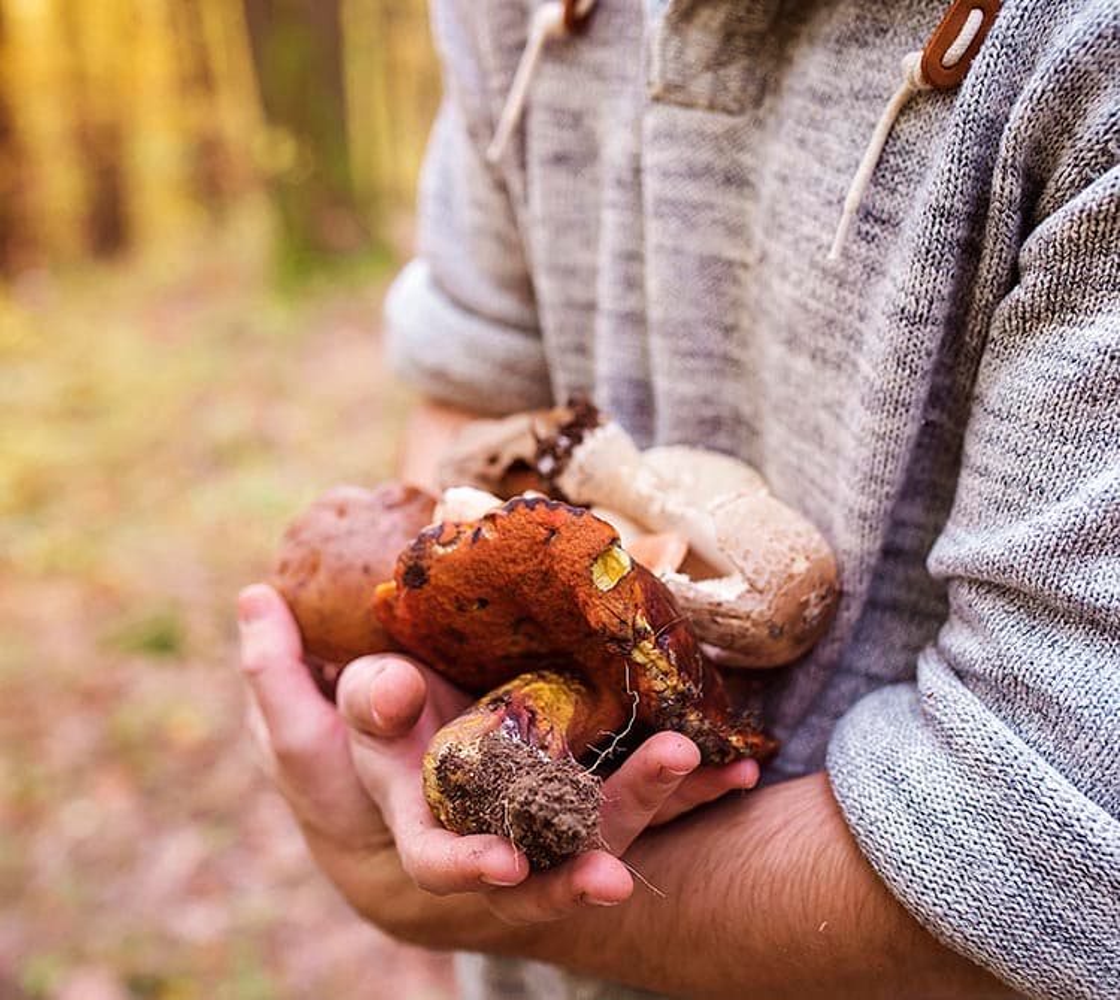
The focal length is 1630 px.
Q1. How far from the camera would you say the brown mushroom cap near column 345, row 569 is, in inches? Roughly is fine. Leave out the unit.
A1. 24

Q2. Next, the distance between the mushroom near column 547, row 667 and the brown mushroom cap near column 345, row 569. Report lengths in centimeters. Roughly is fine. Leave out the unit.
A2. 10

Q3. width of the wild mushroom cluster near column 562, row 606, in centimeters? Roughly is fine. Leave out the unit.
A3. 18

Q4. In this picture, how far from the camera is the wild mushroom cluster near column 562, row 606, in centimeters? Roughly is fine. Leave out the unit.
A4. 52

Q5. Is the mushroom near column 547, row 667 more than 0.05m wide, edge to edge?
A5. yes

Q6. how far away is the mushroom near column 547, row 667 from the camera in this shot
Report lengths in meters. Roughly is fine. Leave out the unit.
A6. 0.55

